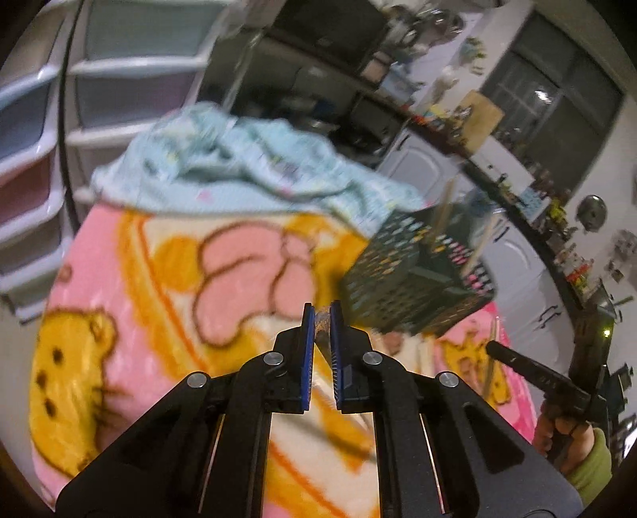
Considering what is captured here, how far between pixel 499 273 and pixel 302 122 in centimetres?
140.0

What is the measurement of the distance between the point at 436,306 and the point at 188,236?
29.7cm

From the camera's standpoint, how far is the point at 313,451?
15.8 centimetres

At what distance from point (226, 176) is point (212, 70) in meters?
0.693

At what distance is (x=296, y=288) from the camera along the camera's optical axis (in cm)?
27.1

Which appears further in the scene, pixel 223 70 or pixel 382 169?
pixel 382 169

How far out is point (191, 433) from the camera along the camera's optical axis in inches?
1.82

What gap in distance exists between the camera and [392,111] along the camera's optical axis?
4.208 ft

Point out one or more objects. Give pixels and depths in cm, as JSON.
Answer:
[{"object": "crumpled light blue cloth", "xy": [247, 163], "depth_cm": 32.8}]

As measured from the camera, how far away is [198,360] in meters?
0.171

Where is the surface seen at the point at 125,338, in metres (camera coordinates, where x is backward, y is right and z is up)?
(-0.147, -0.159, -0.070)

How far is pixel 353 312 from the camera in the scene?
26.1 cm

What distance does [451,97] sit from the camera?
1447mm

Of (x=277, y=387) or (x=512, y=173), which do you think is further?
(x=512, y=173)

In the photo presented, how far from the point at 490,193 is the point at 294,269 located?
1371 mm

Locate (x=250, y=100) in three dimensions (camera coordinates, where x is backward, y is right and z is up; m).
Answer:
(-0.752, -0.249, 0.562)

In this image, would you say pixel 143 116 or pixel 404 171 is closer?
pixel 143 116

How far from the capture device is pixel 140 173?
242 mm
